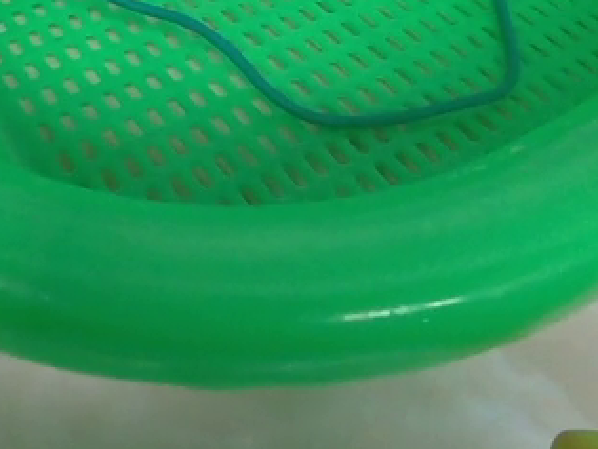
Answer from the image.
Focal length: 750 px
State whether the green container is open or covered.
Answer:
The green container is open at the top.
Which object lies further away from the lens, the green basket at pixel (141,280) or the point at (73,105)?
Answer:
The point at (73,105).
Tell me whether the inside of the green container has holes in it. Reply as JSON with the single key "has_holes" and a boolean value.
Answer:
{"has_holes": true}
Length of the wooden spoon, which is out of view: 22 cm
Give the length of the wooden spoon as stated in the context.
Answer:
The wooden spoon is 22 cm long.
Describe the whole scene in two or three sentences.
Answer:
A bright green plastic basket with a thick, glossy rim and a perforated inside fills most of the view. A teal cord-like strand lies curved inside it. The basket is on a pale surface, and a small yellowish-green object peeks in at the bottom right corner.
